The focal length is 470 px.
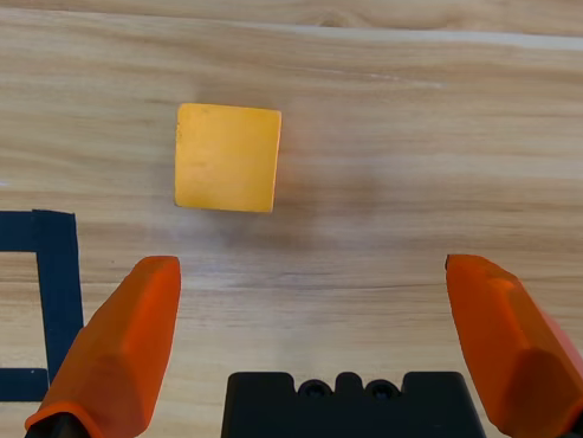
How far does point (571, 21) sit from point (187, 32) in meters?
0.172

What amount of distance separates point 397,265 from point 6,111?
19.5 centimetres

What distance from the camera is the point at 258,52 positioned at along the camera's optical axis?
208 millimetres

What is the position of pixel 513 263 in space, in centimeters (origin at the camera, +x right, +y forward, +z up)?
(11.4, 23.5, -2.3)

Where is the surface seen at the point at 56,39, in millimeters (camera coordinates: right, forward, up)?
(-101, 203, 77)

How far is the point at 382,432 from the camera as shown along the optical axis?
0.070 metres

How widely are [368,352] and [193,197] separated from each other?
127 millimetres

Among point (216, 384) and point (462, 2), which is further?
point (216, 384)

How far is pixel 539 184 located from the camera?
0.744 feet

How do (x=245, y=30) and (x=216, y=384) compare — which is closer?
(x=245, y=30)

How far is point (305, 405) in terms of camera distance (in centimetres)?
7.5

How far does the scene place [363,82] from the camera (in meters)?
0.213

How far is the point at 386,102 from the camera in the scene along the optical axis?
0.706ft

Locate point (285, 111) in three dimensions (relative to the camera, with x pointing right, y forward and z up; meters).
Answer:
(-0.003, 0.214, 0.048)

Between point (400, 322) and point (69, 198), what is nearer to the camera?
point (69, 198)

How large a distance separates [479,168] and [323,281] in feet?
0.306

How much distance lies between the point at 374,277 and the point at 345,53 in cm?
10.7

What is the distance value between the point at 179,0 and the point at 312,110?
0.241 feet

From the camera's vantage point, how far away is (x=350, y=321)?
0.778ft

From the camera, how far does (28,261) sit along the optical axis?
22.3cm

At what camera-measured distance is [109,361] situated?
0.095m
